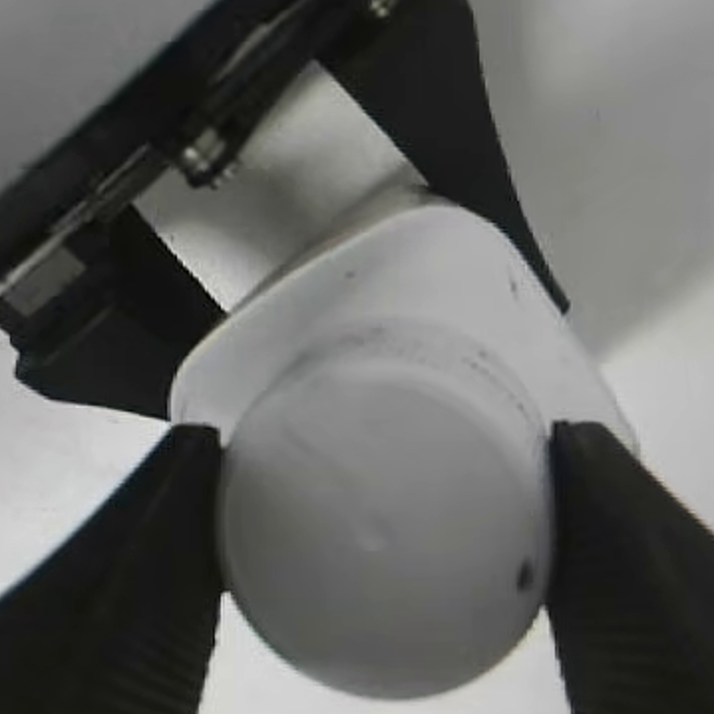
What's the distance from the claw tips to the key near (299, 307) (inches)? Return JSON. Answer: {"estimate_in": null}
